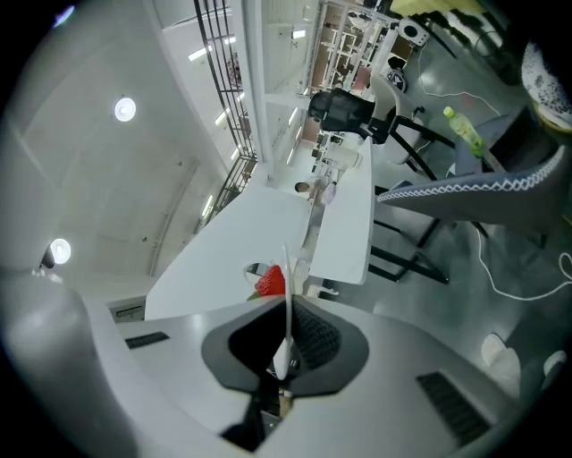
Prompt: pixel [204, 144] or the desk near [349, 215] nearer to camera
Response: desk near [349, 215]

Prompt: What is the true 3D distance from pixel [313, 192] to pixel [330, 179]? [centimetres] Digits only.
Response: 44.6

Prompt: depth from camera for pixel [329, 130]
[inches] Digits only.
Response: 48.4

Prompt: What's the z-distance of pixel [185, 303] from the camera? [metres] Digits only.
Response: 2.036

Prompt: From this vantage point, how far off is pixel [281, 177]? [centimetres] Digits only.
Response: 587.1

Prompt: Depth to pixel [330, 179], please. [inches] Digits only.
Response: 94.9

